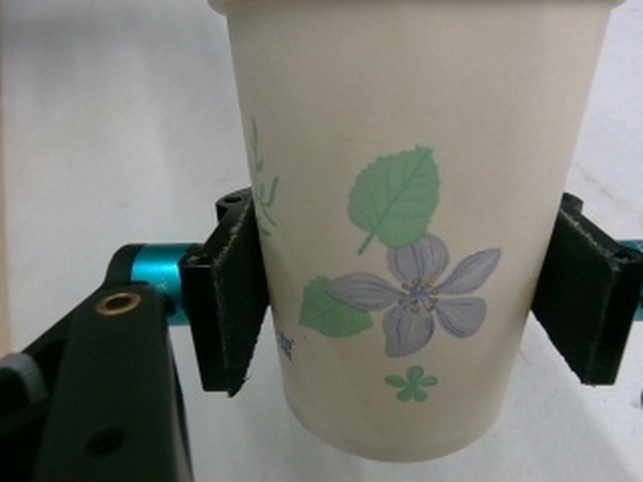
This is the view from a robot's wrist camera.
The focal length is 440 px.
what depth is the cup at (406, 121) at
(in metres)

0.060 m

Looking from the camera, how much further away is the spot at pixel (15, 189) than the spot at pixel (517, 452) (metres)?

0.065 m

The spot at pixel (193, 360) is how far from the camera (metres)?

0.155 m

Quick one: depth of the spot at pixel (547, 95) (metres)?

0.060 m

Looking at this photo, what's the depth of the spot at pixel (195, 161) (metres)?

0.215 m

